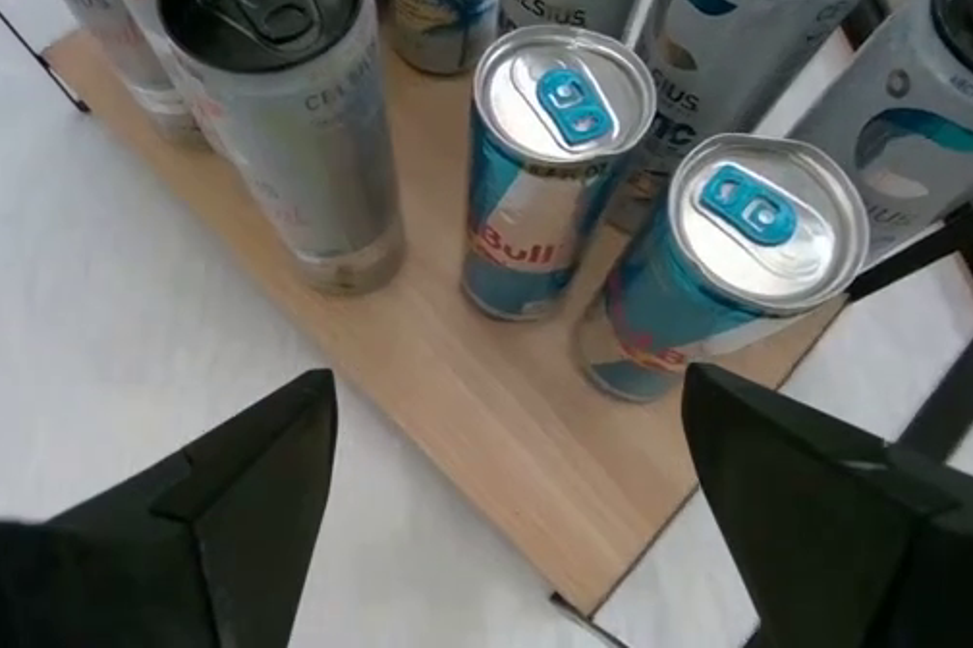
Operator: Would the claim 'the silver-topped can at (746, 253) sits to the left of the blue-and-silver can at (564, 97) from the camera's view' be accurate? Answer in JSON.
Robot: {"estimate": "no"}
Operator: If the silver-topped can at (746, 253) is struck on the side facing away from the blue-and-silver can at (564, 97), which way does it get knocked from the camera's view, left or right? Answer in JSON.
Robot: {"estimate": "left"}
